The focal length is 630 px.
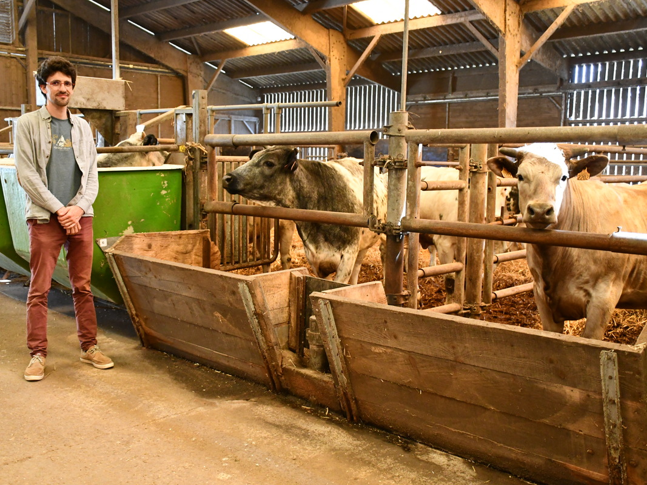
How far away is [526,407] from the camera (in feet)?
6.79

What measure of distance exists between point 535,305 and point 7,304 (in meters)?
4.34

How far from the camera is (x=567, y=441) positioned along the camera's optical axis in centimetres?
201

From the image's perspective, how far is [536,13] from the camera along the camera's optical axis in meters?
10.2

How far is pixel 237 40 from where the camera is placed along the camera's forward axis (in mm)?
15661

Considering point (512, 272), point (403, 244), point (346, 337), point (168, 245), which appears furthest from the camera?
point (512, 272)

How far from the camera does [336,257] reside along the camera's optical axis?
15.0 ft

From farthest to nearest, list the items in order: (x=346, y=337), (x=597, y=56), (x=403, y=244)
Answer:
(x=597, y=56), (x=403, y=244), (x=346, y=337)

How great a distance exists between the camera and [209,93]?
18399mm

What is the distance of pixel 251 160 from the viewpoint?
439cm

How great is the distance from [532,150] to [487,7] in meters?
7.01

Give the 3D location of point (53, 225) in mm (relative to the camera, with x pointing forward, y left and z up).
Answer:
(3337, 1438, 92)

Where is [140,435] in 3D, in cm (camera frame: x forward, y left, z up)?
(262, 76, -81)

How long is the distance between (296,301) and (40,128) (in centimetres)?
162

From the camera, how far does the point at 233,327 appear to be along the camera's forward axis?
310 centimetres

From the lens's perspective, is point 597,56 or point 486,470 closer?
point 486,470

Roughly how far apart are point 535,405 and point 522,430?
0.41 feet

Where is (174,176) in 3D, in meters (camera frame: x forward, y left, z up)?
(4.40, 1.04, 0.47)

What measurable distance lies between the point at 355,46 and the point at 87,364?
11732 mm

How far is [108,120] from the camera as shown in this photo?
21.9 ft

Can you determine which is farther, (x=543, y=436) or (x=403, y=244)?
(x=403, y=244)

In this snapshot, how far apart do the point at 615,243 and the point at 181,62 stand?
16.5 metres

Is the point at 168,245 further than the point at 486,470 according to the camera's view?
Yes
